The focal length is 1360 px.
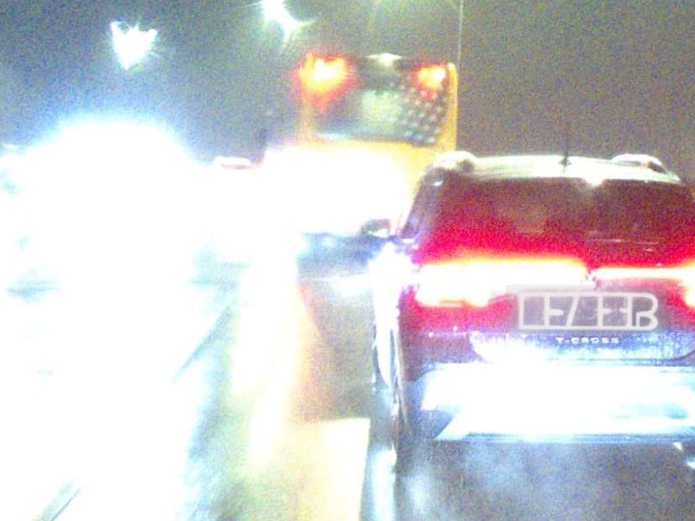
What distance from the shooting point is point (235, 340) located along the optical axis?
37.9 ft

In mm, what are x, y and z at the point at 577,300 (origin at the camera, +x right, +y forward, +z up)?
(971, 5739, -163)

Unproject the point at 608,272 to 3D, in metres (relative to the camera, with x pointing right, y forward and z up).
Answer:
(1.10, 5.70, -0.05)

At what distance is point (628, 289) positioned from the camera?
574 centimetres

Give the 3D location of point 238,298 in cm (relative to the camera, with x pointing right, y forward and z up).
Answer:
(-119, 1515, -39)

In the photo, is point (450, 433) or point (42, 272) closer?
point (450, 433)

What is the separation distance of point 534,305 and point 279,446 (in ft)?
6.90

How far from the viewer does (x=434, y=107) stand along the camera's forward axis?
21.1m

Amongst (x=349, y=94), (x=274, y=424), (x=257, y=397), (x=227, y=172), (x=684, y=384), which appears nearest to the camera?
(x=684, y=384)

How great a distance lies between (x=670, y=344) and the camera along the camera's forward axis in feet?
18.9

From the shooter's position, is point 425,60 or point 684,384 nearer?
point 684,384

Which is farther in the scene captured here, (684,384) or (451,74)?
(451,74)

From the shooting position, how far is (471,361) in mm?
5746

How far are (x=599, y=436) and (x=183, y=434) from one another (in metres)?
2.91

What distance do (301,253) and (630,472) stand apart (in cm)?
1547

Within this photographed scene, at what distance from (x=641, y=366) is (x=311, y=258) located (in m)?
15.5

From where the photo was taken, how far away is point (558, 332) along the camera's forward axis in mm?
5686

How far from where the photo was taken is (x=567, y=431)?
5.63 metres

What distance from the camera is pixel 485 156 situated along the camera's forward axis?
5.97 metres

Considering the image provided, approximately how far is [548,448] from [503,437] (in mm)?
188

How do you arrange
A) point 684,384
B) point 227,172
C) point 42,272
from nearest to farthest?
point 684,384, point 42,272, point 227,172

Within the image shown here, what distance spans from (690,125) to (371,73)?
606 inches

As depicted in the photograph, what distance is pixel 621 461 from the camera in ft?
18.7
